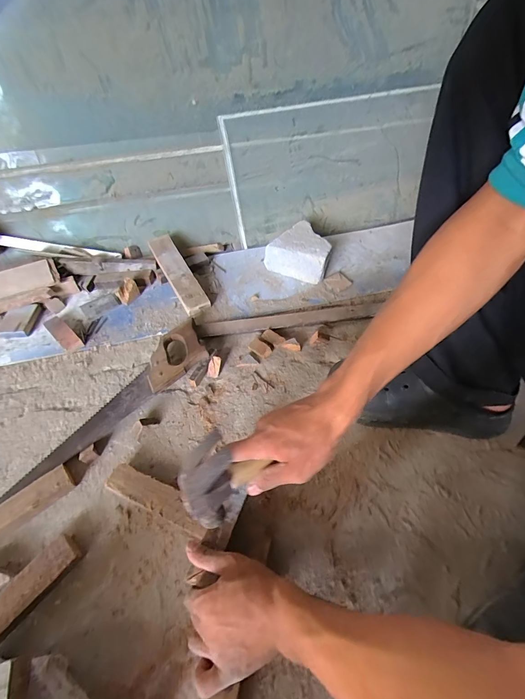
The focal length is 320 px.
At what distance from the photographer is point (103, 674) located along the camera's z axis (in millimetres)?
352

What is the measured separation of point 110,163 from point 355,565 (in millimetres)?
878

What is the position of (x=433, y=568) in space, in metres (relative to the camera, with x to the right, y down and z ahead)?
(0.211, 0.271, 0.402)

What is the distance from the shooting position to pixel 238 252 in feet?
2.60

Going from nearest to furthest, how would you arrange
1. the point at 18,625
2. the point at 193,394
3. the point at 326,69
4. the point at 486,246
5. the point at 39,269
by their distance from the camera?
the point at 486,246, the point at 18,625, the point at 193,394, the point at 39,269, the point at 326,69

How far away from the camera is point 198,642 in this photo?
0.34m

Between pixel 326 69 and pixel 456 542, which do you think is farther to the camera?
pixel 326 69

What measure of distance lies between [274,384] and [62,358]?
405 mm

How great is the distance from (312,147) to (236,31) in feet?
0.90

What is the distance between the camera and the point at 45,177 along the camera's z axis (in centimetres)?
69.7

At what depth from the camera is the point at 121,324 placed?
0.65 meters

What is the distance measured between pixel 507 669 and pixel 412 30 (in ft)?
3.53

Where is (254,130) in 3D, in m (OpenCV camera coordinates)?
(-0.019, -0.515, 0.755)

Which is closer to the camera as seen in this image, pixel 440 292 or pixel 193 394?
pixel 440 292

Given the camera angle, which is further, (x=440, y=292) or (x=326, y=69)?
(x=326, y=69)

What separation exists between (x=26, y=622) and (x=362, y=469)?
0.46m

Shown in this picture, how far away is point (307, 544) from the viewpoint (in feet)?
1.38

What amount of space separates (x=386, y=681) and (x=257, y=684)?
9.59 inches

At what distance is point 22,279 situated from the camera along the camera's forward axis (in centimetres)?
65.7

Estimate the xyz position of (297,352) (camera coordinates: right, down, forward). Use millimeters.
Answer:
(67, 6, 612)

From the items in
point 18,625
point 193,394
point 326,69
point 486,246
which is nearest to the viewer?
point 486,246

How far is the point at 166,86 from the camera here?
72.1cm

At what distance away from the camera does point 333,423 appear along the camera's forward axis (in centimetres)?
31.5
